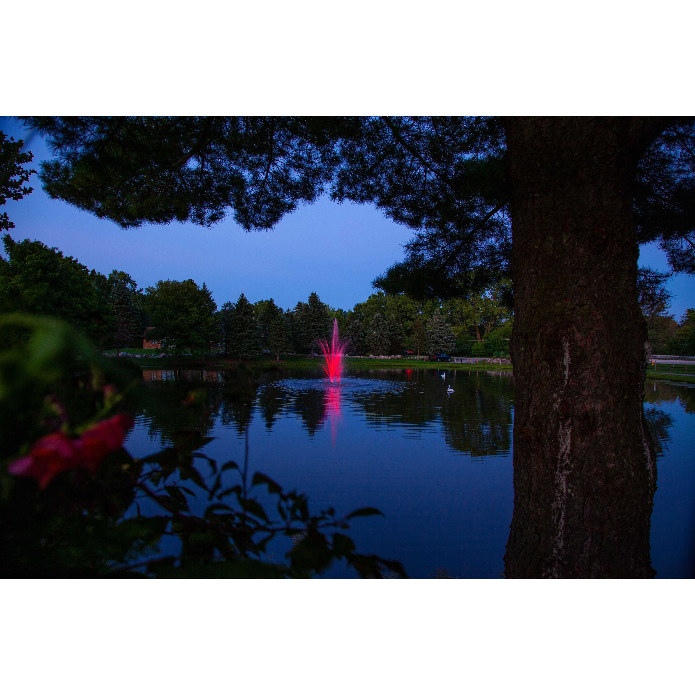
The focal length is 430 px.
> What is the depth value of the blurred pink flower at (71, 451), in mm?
Somewhere near 329 millimetres.
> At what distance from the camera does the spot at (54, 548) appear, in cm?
Roughly 40.5 centimetres.
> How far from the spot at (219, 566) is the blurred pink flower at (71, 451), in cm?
Best guess: 18.4 centimetres.
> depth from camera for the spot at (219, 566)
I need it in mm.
I'd estimate 418 millimetres.
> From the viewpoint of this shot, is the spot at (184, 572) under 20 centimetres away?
no
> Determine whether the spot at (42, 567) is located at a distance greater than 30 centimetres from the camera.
yes
